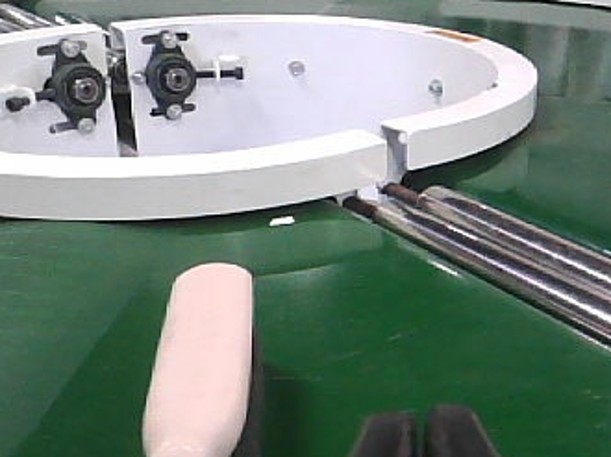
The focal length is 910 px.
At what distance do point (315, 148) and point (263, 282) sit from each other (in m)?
0.15

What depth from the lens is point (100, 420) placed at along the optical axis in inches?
17.04

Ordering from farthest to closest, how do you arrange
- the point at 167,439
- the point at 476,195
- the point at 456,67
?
the point at 456,67 > the point at 476,195 > the point at 167,439

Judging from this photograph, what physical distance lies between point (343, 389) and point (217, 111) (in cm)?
77.0

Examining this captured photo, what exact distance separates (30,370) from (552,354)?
0.26 meters

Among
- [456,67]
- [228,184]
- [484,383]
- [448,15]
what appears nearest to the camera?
[484,383]

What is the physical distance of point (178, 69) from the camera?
1130 mm

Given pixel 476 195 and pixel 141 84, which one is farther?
pixel 141 84

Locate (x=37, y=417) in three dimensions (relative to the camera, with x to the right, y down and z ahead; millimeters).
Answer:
(-121, 87, 439)

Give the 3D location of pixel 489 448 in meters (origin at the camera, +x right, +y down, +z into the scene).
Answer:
(0.021, 0.026, 0.104)

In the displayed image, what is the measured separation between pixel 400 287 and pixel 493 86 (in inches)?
14.25

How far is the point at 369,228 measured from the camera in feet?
2.07

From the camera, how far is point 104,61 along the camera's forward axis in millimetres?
1096

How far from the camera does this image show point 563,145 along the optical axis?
0.80 meters

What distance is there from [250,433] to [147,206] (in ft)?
0.95

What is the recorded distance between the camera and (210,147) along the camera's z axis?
118.2cm

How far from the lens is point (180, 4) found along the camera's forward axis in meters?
1.53

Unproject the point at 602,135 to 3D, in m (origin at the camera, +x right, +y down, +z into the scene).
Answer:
(0.275, -0.086, 0.824)

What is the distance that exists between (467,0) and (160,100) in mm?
637

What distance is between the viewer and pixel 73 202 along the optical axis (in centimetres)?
63.7

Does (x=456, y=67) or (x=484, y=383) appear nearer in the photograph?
(x=484, y=383)

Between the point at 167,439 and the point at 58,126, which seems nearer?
the point at 167,439

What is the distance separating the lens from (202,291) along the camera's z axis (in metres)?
0.42
